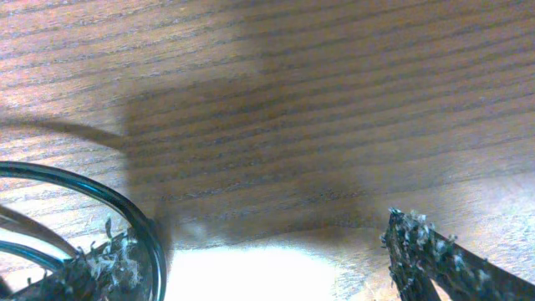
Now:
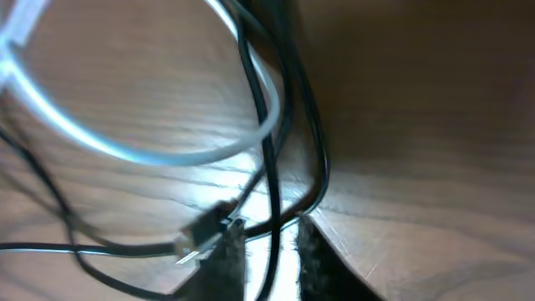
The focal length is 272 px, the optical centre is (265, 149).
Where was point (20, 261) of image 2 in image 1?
out of view
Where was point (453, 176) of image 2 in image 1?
[301, 168]
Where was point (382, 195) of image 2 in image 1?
[239, 210]
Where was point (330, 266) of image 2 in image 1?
on the gripper
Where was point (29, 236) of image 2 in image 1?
out of view
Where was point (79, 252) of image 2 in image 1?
out of view
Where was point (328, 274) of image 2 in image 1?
on the gripper
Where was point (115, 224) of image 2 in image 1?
out of view
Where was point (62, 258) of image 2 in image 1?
out of view
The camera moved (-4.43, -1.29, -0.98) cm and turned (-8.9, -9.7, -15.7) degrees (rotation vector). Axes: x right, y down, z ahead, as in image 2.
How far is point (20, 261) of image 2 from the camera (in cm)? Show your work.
Match in image 1: out of view, so can't triangulate
Depth: about 15.6 cm
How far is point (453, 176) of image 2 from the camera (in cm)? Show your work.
Match in image 1: (301, 168)
Lens distortion: small
Corrected for the turn = (301, 168) rotated by (8.9, 9.7, 15.7) degrees = (348, 142)
Disparity in x = 348 - 453 = -105 px
Pixels from centre = 348 - 265 = 83 px
Depth = (focal length * move right - pixels from centre * move ahead) / disparity = (272 * (-4.43) - 83 * (-0.98)) / (-105) = (-1204.96 - (-81.34)) / (-105) = -1123.62 / (-105) = 10.7 cm
